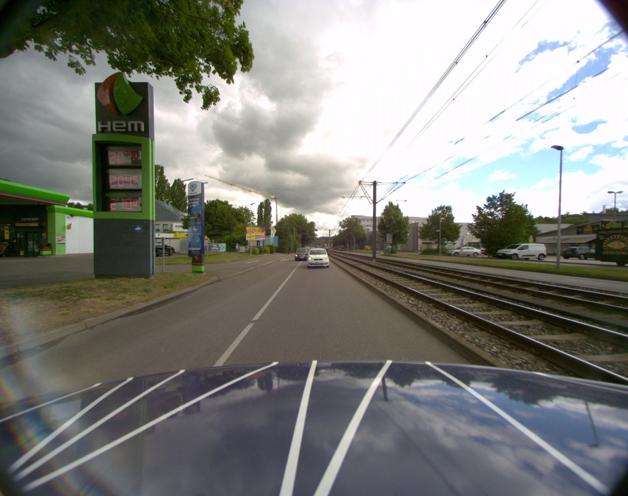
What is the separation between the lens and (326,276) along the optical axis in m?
12.5

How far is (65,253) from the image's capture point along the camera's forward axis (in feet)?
62.3

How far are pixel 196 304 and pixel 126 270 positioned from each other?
3.79 metres

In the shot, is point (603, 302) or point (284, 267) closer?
point (603, 302)

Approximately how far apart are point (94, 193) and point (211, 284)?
17.7ft

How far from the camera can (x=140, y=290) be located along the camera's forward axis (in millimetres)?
7281

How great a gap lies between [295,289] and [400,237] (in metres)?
44.3

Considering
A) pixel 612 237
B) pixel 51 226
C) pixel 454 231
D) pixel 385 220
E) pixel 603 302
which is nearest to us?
pixel 603 302

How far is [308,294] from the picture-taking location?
7.84 m

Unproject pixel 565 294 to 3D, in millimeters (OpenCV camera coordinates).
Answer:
(7885, 1394, 6957)

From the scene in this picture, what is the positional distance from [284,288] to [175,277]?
193 inches

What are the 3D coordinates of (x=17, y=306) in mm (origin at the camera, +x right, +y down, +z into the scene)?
(-6690, 1248, 4962)

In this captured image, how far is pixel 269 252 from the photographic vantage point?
4604cm

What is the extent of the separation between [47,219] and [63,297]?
20192mm

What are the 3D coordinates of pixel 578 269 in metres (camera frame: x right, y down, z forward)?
(17.21, 1.25, 14.41)

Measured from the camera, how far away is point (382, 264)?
19.8m

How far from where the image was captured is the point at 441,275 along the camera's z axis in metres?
11.2

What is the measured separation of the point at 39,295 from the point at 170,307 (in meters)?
3.14

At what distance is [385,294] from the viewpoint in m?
6.97

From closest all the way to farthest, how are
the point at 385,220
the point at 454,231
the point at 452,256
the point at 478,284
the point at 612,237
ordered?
the point at 478,284, the point at 612,237, the point at 452,256, the point at 454,231, the point at 385,220

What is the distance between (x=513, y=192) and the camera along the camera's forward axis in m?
25.8

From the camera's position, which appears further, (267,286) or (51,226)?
(51,226)

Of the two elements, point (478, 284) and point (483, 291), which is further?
point (478, 284)
